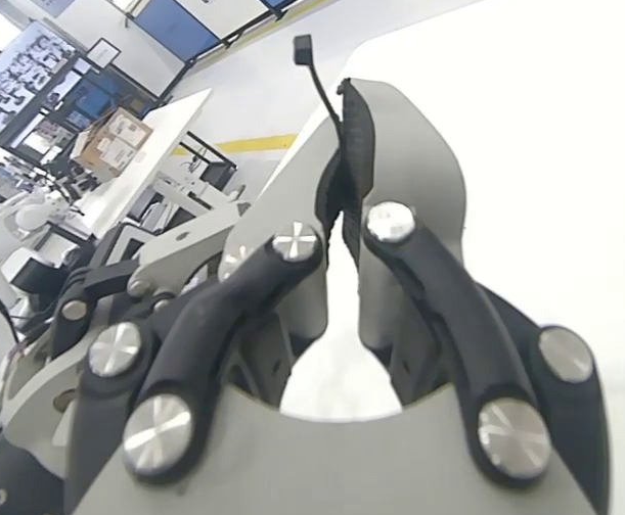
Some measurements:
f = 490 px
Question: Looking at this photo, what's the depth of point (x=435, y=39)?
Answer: About 519 millimeters

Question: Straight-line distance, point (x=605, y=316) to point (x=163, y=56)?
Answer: About 5140 millimeters

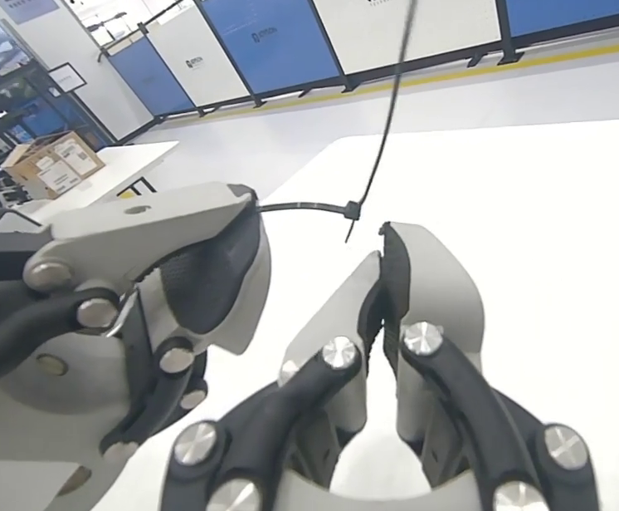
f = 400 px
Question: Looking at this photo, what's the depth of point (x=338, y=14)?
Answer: About 2556 millimeters

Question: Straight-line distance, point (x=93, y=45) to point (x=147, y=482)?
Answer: About 5041 millimeters

